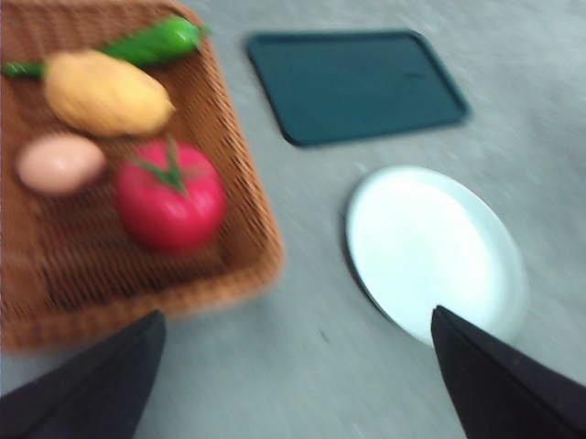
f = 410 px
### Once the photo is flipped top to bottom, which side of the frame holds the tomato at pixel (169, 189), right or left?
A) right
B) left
B

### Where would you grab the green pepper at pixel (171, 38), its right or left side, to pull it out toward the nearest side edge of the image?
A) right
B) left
B

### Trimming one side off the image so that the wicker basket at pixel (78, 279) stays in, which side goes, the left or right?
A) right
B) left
A

